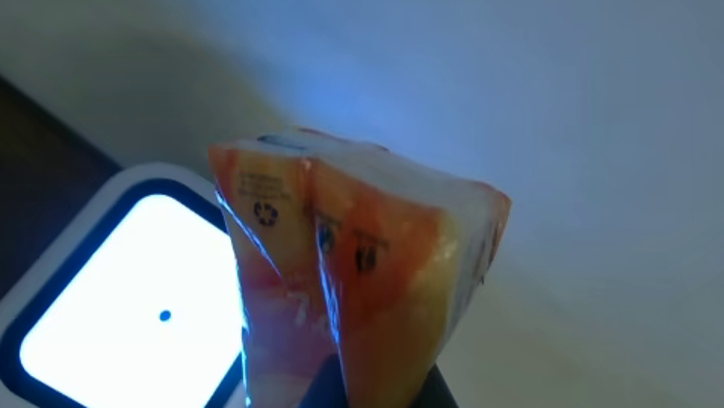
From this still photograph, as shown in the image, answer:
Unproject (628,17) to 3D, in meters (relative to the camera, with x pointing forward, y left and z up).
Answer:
(0.142, -0.079, 0.055)

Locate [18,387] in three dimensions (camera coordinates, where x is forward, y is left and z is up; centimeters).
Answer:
(16.1, 11.1, -6.0)

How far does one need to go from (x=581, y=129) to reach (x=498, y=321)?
0.396 ft

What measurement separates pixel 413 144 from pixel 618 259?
0.10 meters

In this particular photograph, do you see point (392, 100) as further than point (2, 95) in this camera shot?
No

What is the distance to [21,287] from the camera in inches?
6.76

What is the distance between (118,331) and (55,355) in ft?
0.07

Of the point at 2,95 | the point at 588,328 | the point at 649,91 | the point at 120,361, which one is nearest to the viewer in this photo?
the point at 649,91

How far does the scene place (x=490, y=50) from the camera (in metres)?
0.16

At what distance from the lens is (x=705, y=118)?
15.2 cm

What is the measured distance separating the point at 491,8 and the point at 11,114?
26.0 cm

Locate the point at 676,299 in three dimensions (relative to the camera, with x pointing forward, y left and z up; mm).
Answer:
(201, -132, -40)

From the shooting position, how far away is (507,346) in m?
0.26

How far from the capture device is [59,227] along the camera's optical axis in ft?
0.83

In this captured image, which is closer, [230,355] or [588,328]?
[230,355]

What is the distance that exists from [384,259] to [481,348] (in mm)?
220

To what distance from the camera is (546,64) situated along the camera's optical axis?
0.16 meters

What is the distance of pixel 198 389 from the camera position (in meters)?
0.18

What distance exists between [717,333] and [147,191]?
0.797 feet

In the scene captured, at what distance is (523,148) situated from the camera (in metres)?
0.18

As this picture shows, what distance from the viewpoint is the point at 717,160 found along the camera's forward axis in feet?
0.52

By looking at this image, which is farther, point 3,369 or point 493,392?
point 493,392

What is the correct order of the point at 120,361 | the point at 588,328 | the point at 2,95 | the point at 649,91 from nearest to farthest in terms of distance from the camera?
the point at 649,91, the point at 120,361, the point at 588,328, the point at 2,95
